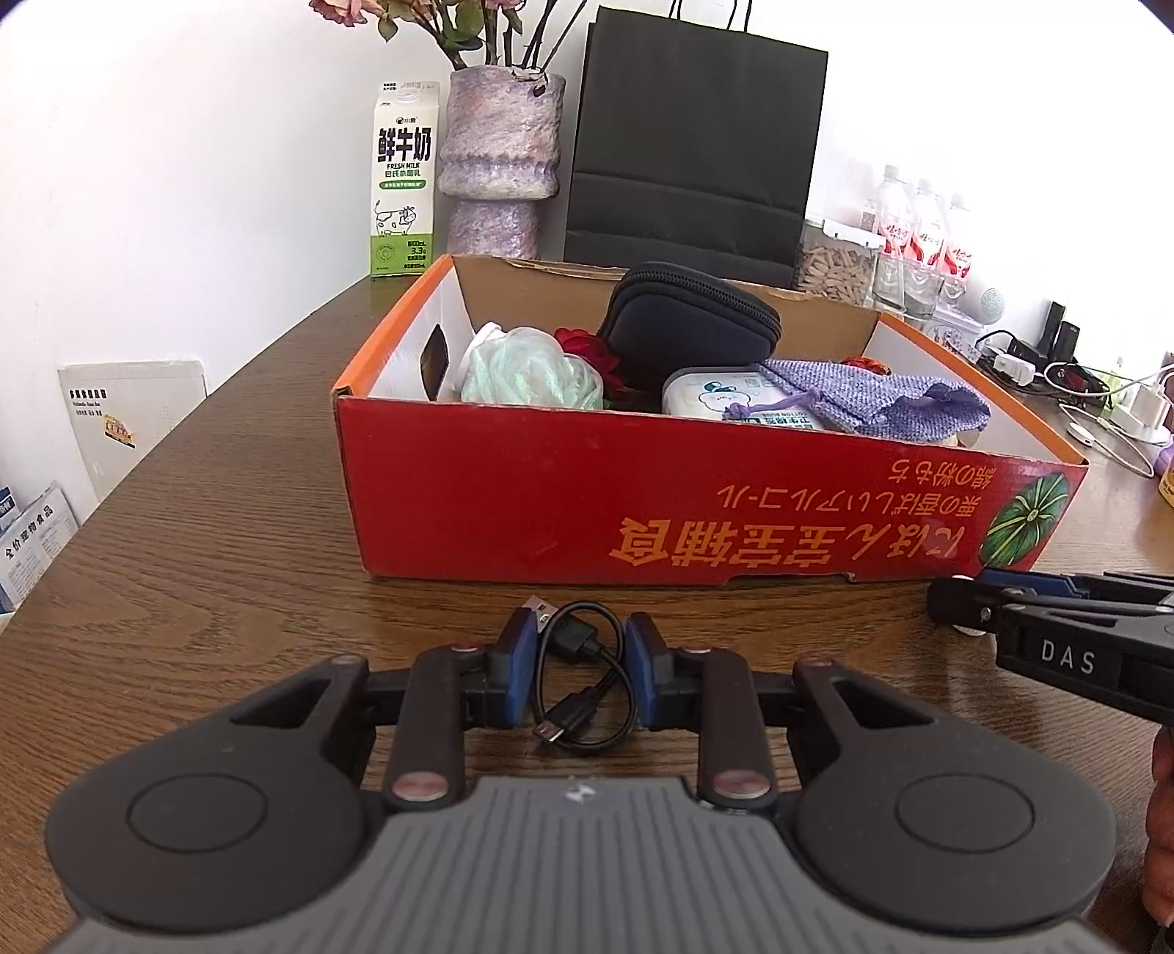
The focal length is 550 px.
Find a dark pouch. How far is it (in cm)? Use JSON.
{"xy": [690, 316], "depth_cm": 21.3}
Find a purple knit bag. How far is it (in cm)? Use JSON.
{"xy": [866, 401], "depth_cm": 18.3}
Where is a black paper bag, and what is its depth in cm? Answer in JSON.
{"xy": [690, 147], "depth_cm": 48.3}
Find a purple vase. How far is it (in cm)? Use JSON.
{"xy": [500, 162], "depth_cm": 48.0}
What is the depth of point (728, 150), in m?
0.480
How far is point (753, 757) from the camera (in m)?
0.065
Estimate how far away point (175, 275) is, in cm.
62.9
